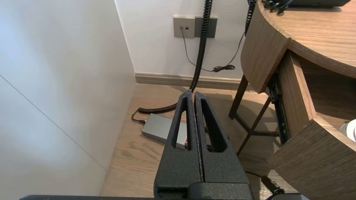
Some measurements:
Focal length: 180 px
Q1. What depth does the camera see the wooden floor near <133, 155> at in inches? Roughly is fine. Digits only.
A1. 31

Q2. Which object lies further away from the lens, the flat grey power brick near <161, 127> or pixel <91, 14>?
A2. flat grey power brick near <161, 127>

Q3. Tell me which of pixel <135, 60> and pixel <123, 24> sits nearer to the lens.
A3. pixel <123, 24>

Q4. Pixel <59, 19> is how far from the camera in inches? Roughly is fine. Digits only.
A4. 17

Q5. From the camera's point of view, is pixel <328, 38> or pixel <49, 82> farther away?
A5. pixel <49, 82>

